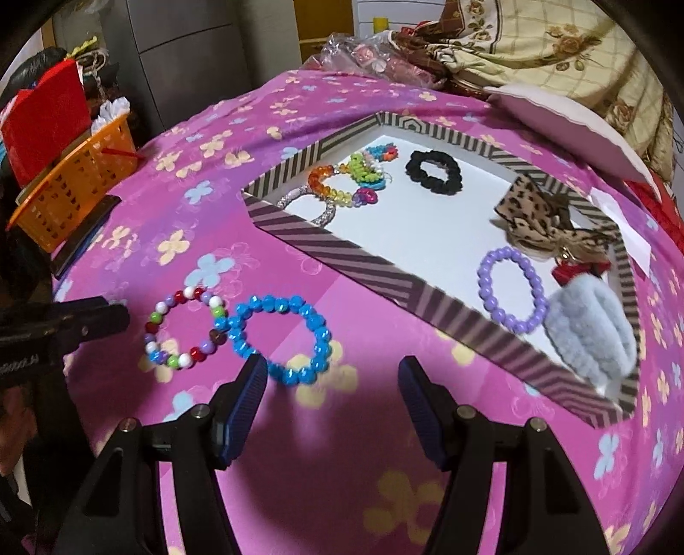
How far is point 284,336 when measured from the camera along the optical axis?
15.9 centimetres

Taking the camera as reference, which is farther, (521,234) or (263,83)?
(263,83)

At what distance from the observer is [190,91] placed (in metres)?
0.820

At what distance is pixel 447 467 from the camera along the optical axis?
6.0 cm

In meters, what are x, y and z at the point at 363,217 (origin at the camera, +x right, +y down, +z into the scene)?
(0.028, -0.062, 0.210)

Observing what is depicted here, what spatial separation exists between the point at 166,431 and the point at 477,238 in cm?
23.5

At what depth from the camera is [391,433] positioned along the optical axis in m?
0.122

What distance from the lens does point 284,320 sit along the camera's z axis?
165 millimetres

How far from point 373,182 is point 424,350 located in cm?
15.9

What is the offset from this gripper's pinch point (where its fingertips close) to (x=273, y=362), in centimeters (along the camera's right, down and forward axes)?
(-3.4, 0.5, 1.9)

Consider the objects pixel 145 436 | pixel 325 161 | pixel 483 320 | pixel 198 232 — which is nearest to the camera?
pixel 145 436

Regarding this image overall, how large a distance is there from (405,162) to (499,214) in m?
0.125

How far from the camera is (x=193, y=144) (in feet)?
1.225

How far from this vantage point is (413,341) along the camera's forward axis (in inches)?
5.91

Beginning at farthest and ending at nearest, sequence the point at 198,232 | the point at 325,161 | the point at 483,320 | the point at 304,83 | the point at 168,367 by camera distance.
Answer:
the point at 304,83 → the point at 325,161 → the point at 198,232 → the point at 168,367 → the point at 483,320

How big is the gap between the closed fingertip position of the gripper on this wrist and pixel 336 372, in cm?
1.8

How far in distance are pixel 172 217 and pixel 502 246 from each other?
0.329 m

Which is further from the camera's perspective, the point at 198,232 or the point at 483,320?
the point at 198,232

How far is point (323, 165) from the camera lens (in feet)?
0.806

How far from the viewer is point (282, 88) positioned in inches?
19.71

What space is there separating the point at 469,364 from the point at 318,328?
0.095 meters

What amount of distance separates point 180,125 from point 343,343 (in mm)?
684

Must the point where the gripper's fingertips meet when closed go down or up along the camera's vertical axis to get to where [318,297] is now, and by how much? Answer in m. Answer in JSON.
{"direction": "up", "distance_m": 0.033}

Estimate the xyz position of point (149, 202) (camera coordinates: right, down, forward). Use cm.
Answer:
(-24.0, -11.9, 27.3)

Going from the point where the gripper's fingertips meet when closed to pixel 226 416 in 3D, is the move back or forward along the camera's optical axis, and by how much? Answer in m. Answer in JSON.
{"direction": "back", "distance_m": 0.056}

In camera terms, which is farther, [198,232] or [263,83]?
[263,83]

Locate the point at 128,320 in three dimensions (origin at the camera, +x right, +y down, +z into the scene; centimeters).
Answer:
(-13.4, 1.9, 13.6)
